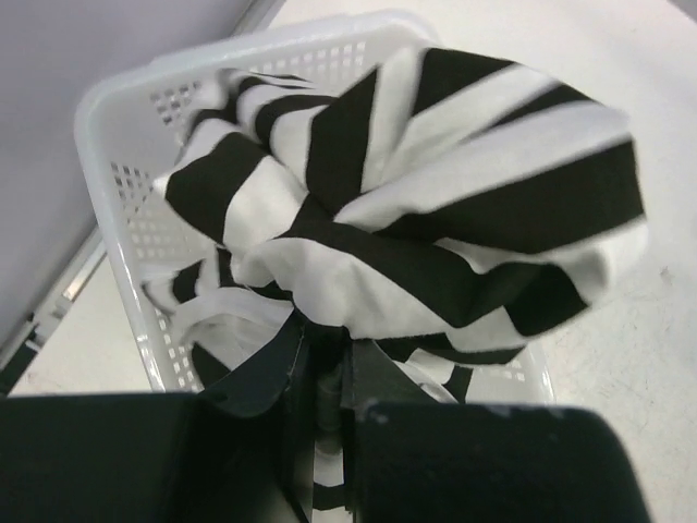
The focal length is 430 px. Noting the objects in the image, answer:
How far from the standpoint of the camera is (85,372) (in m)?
0.373

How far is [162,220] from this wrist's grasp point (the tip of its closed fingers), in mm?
247

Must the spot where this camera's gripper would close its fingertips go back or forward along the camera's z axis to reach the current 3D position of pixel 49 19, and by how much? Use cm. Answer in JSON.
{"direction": "forward", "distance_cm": 8.8}

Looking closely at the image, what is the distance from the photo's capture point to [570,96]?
0.096m

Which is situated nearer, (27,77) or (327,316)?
(327,316)

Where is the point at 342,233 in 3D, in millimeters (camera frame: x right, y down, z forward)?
(-1, -9, 112)

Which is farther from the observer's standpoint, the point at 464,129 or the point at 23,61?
the point at 23,61

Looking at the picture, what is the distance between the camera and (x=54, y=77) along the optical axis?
263 mm

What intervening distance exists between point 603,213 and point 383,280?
0.050 m

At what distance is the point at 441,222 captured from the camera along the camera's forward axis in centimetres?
10.4

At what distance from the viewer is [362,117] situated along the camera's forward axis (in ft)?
0.387

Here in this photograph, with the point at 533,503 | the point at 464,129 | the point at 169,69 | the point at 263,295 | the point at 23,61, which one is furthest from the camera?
the point at 169,69

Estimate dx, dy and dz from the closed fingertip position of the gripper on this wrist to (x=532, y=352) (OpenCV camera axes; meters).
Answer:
(0.145, 0.047, 0.171)

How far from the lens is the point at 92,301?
0.376 meters

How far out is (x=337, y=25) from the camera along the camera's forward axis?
0.308 meters

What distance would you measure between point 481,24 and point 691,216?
306mm

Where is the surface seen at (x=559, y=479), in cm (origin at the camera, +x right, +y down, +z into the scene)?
(1.5, 1.5, 3.0)

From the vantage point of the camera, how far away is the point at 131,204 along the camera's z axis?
0.308 m

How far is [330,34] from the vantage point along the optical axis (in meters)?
0.309

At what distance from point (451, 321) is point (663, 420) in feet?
1.573

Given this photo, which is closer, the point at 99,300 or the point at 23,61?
the point at 23,61

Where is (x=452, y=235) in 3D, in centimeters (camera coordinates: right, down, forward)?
(2.6, -0.8, 10.6)

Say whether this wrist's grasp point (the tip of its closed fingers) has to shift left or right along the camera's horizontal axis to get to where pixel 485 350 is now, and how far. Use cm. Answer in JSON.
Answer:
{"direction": "right", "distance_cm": 4.5}

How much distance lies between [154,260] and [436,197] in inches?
10.64

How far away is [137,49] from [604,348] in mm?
504

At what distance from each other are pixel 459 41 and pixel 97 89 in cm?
33.7

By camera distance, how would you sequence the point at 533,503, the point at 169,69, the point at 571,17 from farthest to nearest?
1. the point at 571,17
2. the point at 169,69
3. the point at 533,503
